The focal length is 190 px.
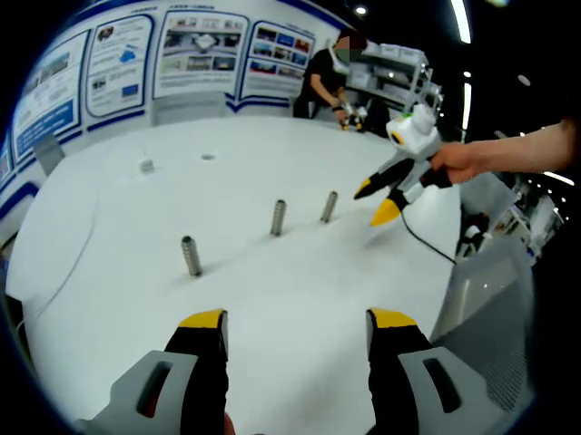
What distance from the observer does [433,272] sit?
11.19 inches

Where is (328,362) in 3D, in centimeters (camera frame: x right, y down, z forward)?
(3.5, 14.3, 15.6)

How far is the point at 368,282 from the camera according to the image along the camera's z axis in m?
0.25

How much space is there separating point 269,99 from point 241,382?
266.3 cm

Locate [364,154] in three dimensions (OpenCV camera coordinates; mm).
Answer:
(324, -310, 806)

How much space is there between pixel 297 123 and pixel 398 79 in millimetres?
3341

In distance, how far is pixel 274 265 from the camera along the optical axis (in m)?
0.24

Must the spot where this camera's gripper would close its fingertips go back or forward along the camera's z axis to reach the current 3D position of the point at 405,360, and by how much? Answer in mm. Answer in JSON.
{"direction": "back", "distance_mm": 65}

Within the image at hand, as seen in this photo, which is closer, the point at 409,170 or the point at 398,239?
the point at 409,170

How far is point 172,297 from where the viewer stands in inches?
6.84

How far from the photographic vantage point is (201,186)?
0.35 m

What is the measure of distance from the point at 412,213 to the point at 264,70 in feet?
7.74

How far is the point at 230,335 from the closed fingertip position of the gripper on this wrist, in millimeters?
98

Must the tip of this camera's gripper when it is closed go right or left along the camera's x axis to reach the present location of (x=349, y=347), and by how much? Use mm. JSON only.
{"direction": "right", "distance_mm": 58}

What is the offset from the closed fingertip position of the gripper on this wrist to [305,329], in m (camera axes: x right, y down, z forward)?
(0.009, 0.056, 0.068)

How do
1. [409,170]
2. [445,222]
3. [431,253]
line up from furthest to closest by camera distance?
[445,222]
[431,253]
[409,170]

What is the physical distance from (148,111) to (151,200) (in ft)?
6.17

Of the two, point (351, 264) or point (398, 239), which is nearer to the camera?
point (351, 264)

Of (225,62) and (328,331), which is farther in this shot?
(225,62)

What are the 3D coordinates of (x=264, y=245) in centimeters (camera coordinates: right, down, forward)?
(-4.1, 3.3, 26.8)

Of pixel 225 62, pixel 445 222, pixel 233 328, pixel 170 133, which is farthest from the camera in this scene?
pixel 225 62

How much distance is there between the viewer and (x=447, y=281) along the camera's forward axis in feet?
0.89

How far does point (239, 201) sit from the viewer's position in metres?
0.34

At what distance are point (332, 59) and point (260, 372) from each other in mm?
1683

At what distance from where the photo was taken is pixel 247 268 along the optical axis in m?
0.23

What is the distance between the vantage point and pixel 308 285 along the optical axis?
229mm

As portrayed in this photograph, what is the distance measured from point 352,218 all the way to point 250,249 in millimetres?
210
